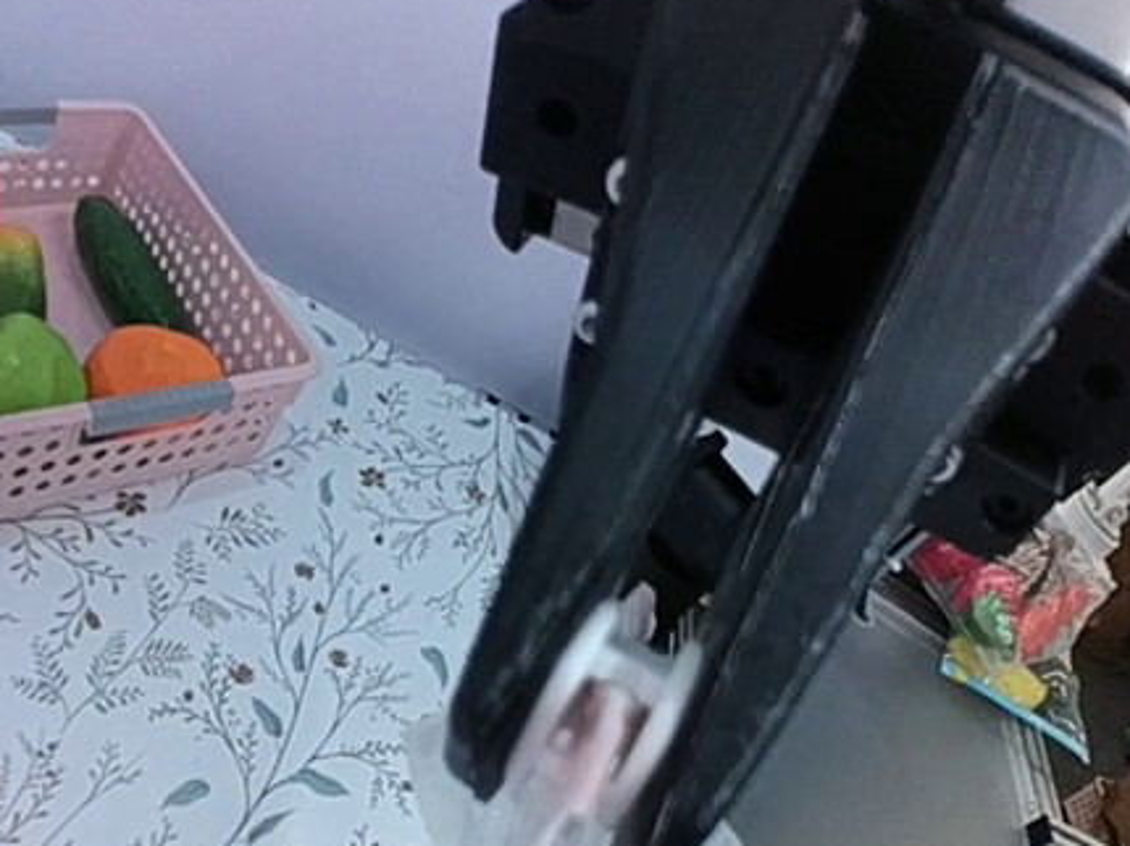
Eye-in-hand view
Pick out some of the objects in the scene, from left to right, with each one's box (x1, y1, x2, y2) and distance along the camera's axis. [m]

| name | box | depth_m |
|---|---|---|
| green cucumber | [74, 194, 197, 336] | 0.502 |
| orange fruit | [87, 323, 226, 399] | 0.432 |
| red fruit | [1017, 583, 1101, 662] | 0.800 |
| pink plastic basket | [1064, 778, 1117, 838] | 1.297 |

